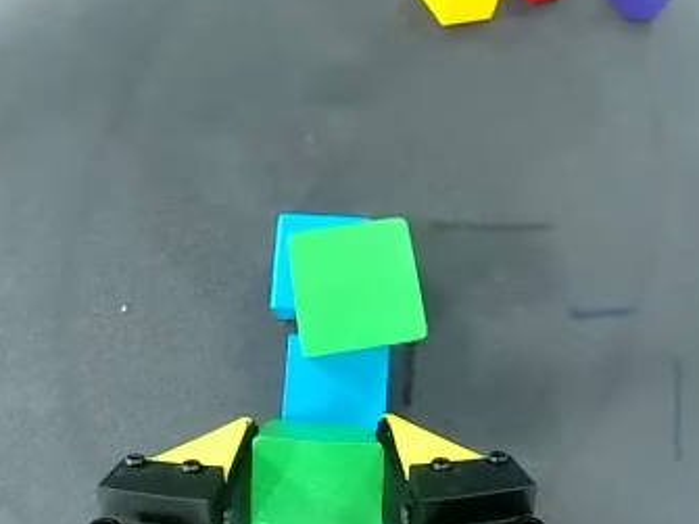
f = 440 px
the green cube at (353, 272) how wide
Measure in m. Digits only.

0.029

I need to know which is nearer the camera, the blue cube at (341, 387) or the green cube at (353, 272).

green cube

